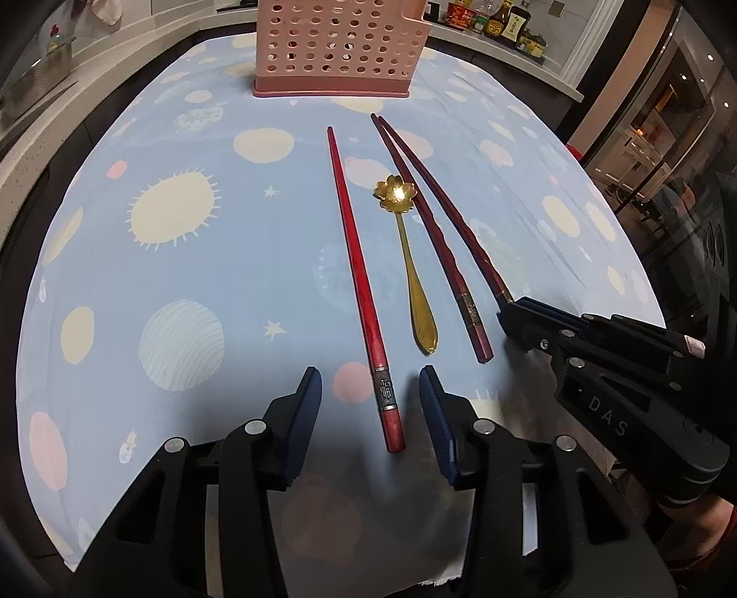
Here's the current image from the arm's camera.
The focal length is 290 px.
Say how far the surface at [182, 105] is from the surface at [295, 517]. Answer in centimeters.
That's roughly 35.8 centimeters.
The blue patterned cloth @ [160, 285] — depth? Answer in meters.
About 0.125 meters from the camera.
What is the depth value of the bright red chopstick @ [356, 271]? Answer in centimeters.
The camera is 15.1 centimeters from the bright red chopstick @ [356, 271].
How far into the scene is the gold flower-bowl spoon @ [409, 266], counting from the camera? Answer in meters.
Roughly 0.162 meters.
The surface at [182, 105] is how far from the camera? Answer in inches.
Looks like 7.9 inches.
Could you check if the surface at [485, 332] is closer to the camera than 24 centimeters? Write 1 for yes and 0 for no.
1
